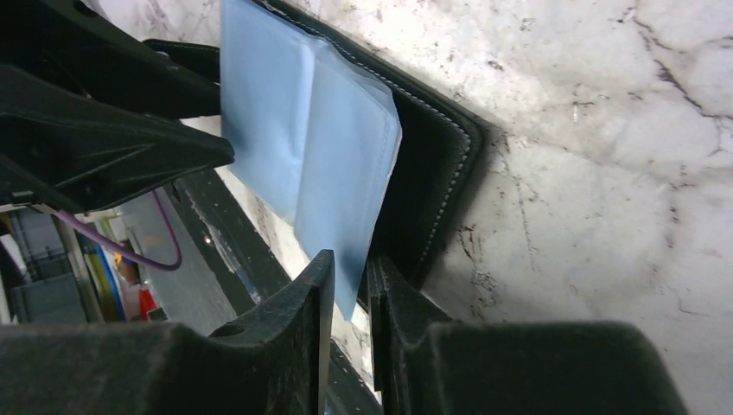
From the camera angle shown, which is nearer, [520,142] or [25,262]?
[520,142]

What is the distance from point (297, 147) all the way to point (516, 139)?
98 millimetres

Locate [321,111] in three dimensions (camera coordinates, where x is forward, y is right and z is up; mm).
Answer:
(147, -19, 38)

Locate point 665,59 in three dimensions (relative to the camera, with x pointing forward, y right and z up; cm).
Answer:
(7.5, 6.0, 3.1)

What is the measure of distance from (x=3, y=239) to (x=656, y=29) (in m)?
2.73

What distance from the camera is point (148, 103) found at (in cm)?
20.4

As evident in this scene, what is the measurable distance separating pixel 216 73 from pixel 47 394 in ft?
0.70

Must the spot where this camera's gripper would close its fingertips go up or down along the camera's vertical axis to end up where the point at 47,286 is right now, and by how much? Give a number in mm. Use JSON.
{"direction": "down", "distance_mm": 347}

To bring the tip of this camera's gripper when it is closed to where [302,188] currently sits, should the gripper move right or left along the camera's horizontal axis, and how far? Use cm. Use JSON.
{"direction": "left", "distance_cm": 2.4}

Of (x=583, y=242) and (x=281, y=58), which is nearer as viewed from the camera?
(x=583, y=242)

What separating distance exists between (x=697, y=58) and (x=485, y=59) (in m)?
0.05

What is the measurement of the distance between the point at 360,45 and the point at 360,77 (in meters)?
0.02

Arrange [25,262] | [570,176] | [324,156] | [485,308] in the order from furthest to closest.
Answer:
[25,262], [324,156], [485,308], [570,176]

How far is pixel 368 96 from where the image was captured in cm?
12.1

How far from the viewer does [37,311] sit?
1.66m

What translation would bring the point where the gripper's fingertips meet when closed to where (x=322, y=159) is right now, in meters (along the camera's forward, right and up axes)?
(0.004, -0.012, 0.039)

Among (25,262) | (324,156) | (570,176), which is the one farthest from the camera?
(25,262)

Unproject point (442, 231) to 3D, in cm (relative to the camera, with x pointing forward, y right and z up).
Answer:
(12.8, 2.5, -0.7)

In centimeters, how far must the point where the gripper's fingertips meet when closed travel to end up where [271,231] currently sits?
11.0

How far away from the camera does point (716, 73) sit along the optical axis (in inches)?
2.78

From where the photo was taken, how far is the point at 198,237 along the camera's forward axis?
0.37m

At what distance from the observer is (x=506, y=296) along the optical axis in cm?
12.1

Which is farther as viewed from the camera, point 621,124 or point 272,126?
point 272,126

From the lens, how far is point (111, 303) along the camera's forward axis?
1.92 meters

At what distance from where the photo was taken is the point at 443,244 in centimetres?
13.5

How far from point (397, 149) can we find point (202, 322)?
1.484ft
